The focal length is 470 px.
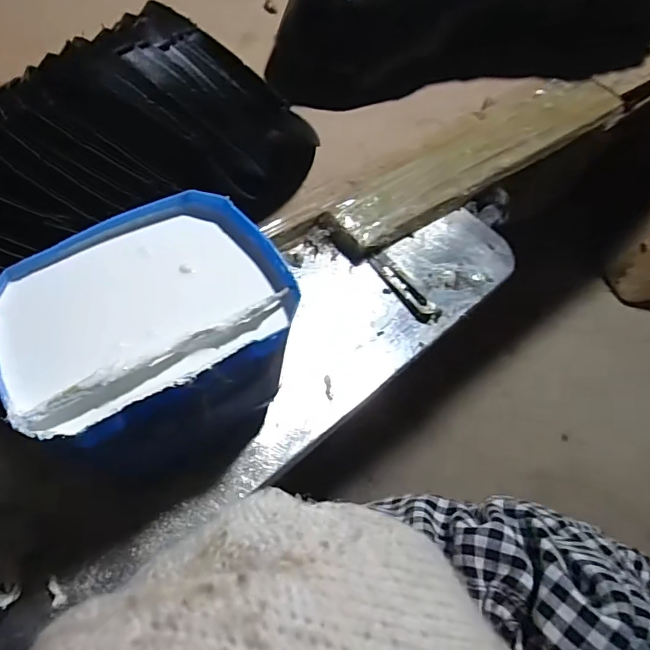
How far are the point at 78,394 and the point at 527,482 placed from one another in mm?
1458

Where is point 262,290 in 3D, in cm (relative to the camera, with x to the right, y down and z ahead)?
(-4.7, -2.4, 32.5)

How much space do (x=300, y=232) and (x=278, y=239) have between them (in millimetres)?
27

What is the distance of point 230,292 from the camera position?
32.0cm

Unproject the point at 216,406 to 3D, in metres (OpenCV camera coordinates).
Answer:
(-0.076, 0.056, 0.309)

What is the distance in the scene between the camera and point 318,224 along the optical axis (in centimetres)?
50.5

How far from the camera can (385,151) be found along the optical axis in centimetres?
57.6

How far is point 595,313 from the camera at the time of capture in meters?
1.494

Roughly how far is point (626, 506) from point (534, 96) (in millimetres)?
1124

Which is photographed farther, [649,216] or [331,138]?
[649,216]

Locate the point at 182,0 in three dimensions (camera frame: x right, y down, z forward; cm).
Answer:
(-20.9, -46.0, 65.7)

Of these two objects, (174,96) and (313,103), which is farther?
(313,103)

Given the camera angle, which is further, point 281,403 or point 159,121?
point 281,403

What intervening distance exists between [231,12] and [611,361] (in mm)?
1277

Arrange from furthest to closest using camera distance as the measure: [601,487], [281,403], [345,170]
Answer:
[601,487] > [345,170] > [281,403]

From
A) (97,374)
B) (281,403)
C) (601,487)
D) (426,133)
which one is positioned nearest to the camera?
(97,374)

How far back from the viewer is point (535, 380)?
4.784 ft

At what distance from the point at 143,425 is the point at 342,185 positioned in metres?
0.367

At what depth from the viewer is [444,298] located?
506 mm

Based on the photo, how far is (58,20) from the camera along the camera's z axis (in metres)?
0.585

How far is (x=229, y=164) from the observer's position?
1.268 ft

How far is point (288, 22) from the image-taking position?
0.570m

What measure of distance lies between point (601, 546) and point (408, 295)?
31.5 centimetres
